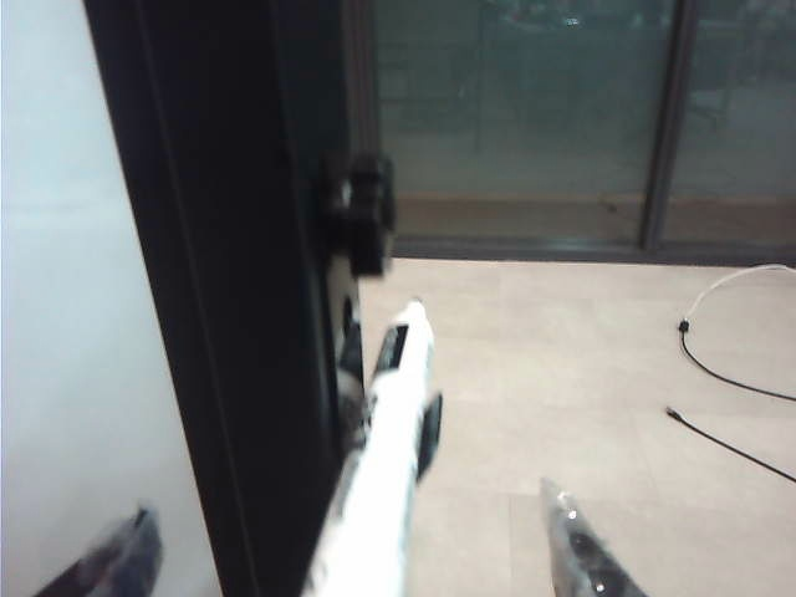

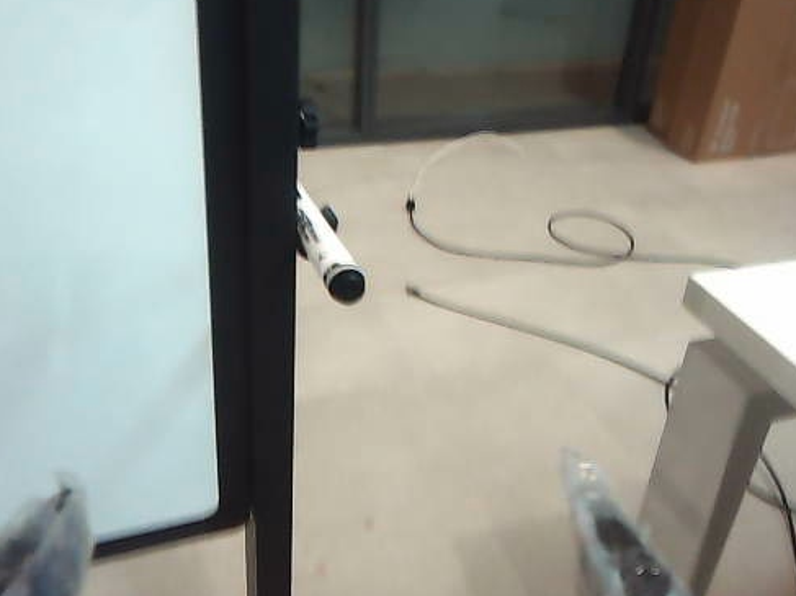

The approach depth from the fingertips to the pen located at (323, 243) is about 19cm.
